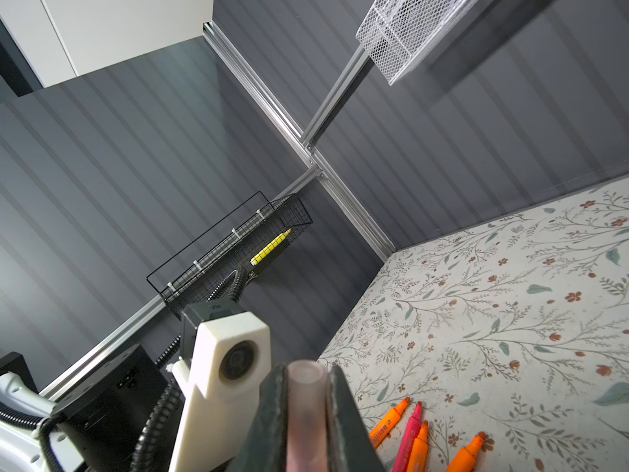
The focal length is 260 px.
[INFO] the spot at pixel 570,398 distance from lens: 26.1 cm
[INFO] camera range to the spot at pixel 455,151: 60.6 cm
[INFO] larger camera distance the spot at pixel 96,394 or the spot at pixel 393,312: the spot at pixel 393,312
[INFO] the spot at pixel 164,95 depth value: 75.3 cm
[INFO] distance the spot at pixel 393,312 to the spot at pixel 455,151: 37.2 cm
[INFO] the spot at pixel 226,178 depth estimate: 76.8 cm
